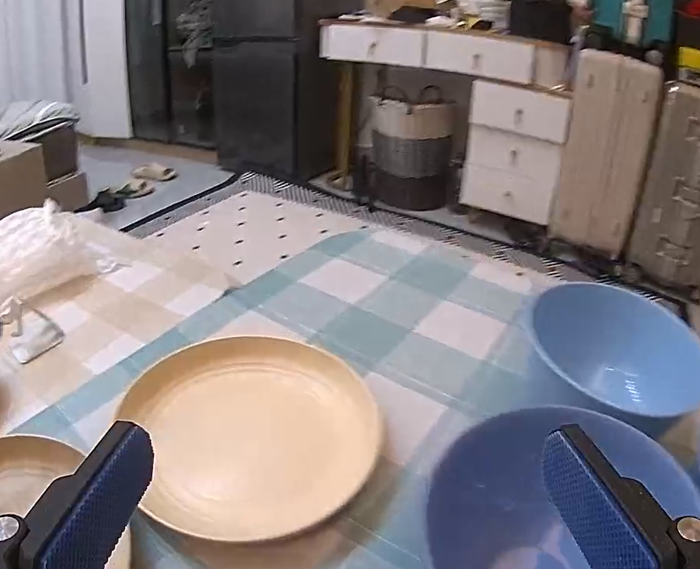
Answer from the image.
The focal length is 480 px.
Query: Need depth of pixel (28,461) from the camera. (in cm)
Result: 35.8 cm
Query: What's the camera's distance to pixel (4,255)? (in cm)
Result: 73.4 cm
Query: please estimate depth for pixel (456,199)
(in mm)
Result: 2531 mm
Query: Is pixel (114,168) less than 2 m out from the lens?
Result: No
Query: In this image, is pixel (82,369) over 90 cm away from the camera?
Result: No
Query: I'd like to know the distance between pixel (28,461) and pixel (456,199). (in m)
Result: 2.433 m
